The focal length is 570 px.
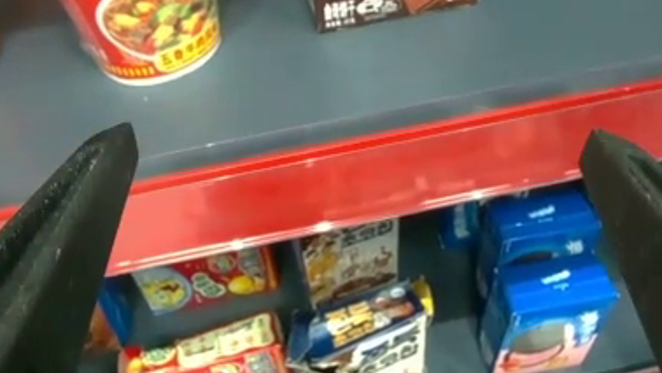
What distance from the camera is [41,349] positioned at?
0.266ft

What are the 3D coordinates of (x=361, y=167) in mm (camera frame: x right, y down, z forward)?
(13, -8, 241)

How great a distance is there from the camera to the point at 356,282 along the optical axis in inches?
24.76

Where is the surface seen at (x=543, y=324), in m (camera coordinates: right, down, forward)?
(0.195, 0.127, 0.531)

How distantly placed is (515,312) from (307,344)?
0.191 meters

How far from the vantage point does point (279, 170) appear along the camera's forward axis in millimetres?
233

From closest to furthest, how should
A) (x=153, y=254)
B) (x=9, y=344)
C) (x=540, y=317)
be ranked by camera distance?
1. (x=9, y=344)
2. (x=153, y=254)
3. (x=540, y=317)

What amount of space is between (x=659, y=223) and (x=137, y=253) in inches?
7.71

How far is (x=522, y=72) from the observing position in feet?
0.871

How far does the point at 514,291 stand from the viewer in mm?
527

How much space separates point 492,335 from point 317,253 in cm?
19.3

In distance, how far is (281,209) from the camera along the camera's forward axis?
0.796ft

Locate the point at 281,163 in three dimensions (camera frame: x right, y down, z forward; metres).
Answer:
(-0.020, -0.009, 0.232)

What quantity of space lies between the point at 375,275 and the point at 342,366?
0.563 ft

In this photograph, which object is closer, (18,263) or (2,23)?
(18,263)

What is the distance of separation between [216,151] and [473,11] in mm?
159

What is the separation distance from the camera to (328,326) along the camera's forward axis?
473mm

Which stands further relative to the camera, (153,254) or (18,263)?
(153,254)

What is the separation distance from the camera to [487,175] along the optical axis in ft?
0.844

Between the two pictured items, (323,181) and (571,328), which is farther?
(571,328)

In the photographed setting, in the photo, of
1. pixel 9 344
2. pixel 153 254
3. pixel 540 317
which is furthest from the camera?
pixel 540 317

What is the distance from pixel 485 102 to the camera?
0.850 feet

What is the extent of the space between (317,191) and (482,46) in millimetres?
114
